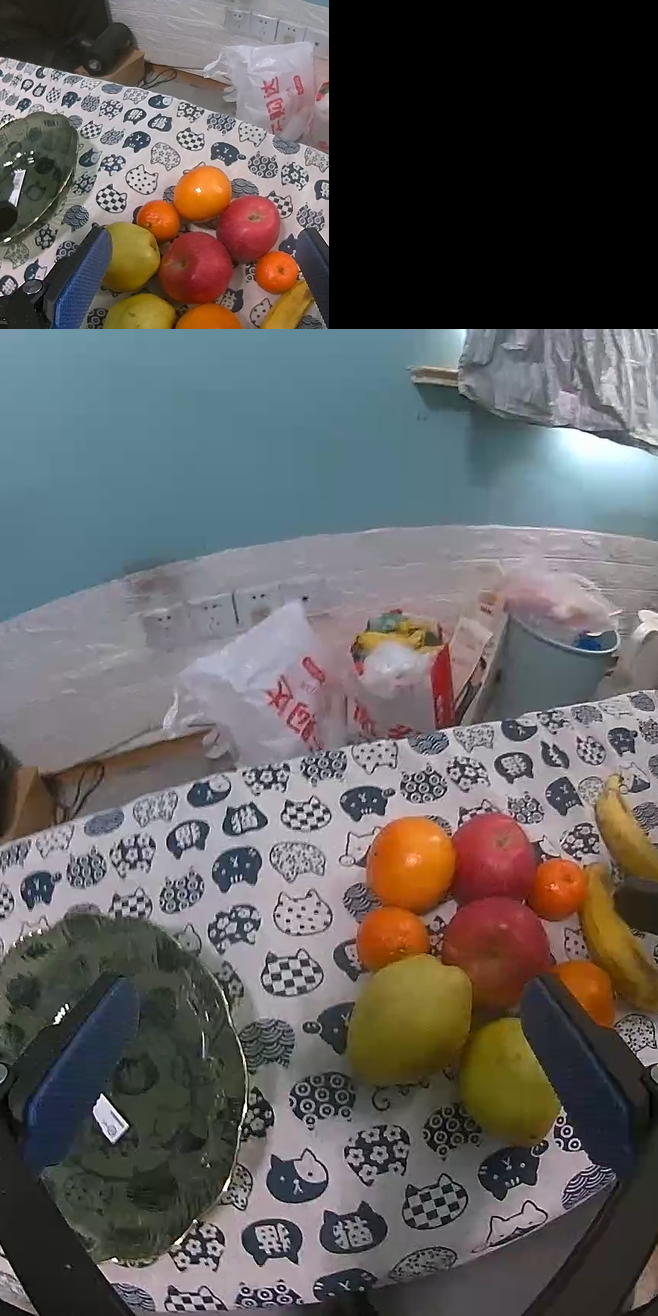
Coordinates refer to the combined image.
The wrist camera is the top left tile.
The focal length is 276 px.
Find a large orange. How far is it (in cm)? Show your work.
Position in the image: (202, 193)
Opposite edges: (177, 210), (228, 178)
Size in pixels = √((228 − 177)² + (210 − 178)²) = 60 px
True size ≈ 6.6 cm
Depth = focal length × true size ÷ size in pixels = 276 × 6.6 ÷ 60 = 30.4 cm
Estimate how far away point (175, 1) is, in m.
0.833
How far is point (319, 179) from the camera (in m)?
0.353
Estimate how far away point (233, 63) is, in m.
0.756
